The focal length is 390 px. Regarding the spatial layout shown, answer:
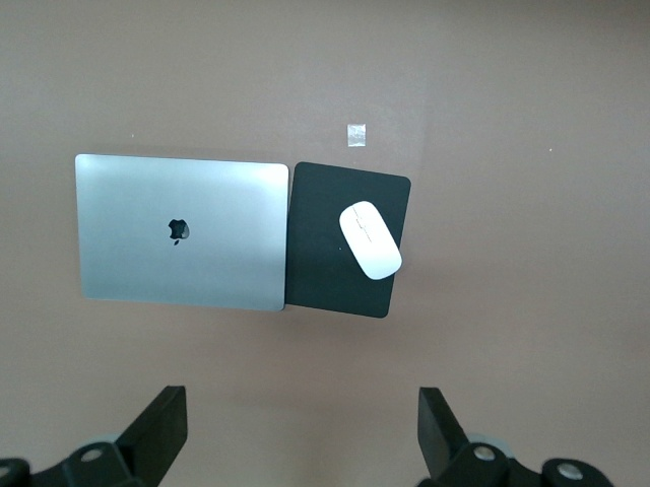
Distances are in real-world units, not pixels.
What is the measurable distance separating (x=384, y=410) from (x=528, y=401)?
219 millimetres

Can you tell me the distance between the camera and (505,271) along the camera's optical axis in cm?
56.2

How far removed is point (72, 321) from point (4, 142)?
10.93 inches

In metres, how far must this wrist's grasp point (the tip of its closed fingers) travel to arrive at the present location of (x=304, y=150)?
0.43

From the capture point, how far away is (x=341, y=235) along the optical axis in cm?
56.2

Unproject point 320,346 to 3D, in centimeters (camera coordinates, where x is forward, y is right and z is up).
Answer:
(59.3, -1.2, -14.9)

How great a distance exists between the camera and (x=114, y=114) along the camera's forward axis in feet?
1.80

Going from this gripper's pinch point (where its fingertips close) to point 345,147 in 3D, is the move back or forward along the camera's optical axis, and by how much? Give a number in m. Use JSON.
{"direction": "forward", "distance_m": 0.378}

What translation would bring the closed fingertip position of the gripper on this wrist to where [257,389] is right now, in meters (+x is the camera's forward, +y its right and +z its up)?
(0.445, -0.100, -0.157)

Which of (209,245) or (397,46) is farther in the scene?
(209,245)

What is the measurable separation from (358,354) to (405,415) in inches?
4.91

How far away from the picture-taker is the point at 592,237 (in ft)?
1.80

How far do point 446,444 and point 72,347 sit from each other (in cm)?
66.9

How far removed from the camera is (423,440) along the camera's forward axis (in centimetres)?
14.4

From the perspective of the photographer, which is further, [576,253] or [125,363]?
[125,363]

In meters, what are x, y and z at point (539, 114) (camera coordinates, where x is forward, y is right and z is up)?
(0.523, 0.284, 0.180)

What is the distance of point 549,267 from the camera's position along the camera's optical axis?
0.56 m

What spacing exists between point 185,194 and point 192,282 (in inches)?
5.09

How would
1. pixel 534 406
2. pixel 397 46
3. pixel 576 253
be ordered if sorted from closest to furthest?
pixel 397 46, pixel 576 253, pixel 534 406

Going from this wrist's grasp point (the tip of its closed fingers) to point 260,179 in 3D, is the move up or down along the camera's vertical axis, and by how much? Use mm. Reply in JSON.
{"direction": "up", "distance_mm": 157}

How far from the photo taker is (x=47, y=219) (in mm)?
578

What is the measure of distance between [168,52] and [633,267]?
71.3 centimetres

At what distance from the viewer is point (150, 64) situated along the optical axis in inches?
21.04

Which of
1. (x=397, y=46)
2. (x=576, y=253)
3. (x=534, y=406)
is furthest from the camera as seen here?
(x=534, y=406)

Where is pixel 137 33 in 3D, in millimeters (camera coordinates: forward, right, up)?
(528, -258, 290)

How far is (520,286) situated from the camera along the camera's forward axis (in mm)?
564

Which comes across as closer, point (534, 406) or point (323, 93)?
point (323, 93)
